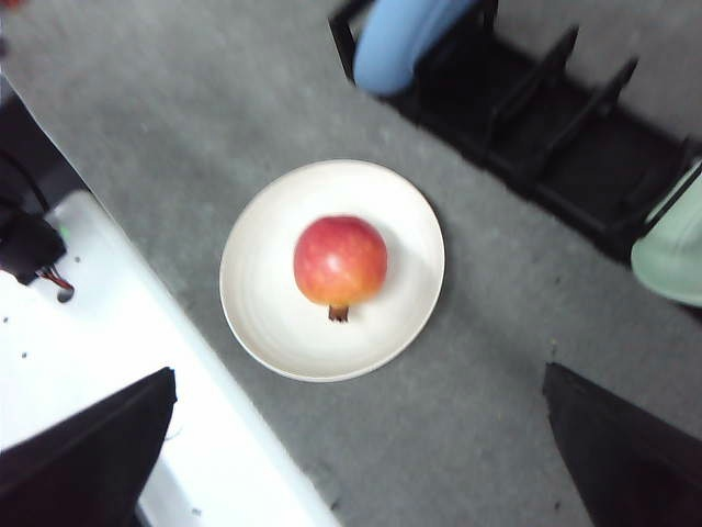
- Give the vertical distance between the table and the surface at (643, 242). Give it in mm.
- 31 mm
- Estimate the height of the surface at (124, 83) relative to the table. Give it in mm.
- 0 mm
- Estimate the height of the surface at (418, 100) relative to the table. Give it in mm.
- 33 mm
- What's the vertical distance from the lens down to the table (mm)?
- 413 mm
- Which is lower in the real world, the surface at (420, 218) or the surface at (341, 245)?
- the surface at (420, 218)
